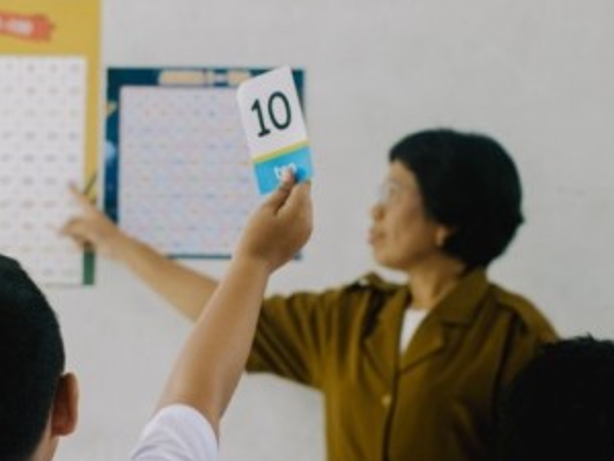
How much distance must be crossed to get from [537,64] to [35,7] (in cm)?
109

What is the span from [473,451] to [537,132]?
0.77m

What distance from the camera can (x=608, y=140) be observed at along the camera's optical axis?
9.97ft

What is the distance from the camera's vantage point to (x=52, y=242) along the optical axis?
3031 millimetres

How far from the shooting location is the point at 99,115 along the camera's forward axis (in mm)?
3046

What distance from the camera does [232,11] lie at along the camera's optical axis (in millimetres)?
3066

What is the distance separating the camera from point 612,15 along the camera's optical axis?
10.1 feet

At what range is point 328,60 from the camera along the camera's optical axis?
3.05m

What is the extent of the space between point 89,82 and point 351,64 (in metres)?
0.57

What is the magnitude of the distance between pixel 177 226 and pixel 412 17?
0.68 m

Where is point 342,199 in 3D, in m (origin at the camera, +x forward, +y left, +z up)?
(3.04, -0.08, 0.07)

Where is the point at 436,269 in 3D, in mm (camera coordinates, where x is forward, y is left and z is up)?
(2791, -258, -78)

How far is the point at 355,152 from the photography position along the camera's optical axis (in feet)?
9.99

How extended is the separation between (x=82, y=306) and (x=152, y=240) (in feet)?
0.69

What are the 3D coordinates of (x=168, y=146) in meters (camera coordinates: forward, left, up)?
(3.03, 0.30, 0.18)

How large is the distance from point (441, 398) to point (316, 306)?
37 cm

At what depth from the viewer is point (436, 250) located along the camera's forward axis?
110 inches

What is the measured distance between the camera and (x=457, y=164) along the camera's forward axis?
2787mm
